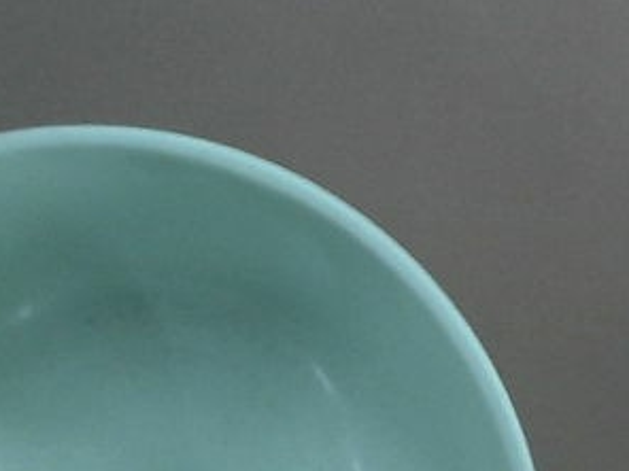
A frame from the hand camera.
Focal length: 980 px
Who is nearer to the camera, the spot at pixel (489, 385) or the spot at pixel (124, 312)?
the spot at pixel (489, 385)
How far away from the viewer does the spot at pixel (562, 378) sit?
approx. 199 mm
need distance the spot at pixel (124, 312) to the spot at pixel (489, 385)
approx. 72 mm
